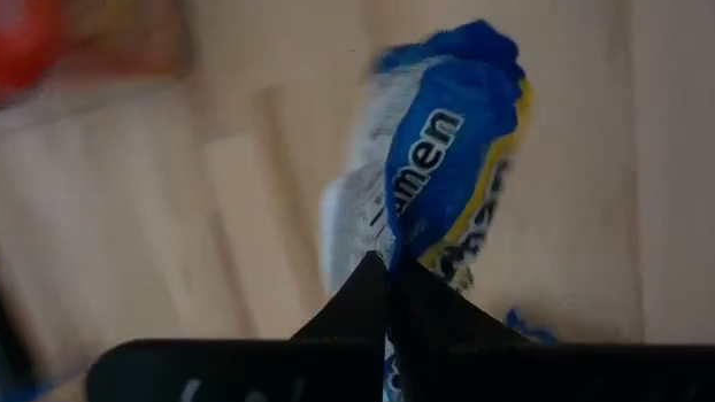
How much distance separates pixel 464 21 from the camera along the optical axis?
0.218 metres

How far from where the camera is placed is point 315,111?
246 mm

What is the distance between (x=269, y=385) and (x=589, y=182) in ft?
0.809

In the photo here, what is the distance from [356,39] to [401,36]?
0.028 meters

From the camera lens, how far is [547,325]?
253 mm

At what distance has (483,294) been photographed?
0.838ft

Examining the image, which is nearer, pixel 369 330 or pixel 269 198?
pixel 369 330

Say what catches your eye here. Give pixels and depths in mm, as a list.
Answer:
- yellow-and-blue plastic ramen packet [441, 180]: 105 mm

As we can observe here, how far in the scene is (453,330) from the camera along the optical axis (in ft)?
0.204

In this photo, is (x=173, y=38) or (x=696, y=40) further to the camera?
(x=173, y=38)

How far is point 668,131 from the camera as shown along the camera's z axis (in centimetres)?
21.4

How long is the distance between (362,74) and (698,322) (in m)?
0.267

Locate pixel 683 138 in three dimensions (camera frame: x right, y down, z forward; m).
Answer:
(0.189, -0.036, 0.214)

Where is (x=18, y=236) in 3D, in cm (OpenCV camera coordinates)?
(-28.8, 3.0, 31.2)

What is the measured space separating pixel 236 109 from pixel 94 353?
0.263 metres

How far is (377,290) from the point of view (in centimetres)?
7.9

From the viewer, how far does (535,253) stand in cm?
24.3

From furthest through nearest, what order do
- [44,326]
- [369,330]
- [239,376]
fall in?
[44,326] → [369,330] → [239,376]
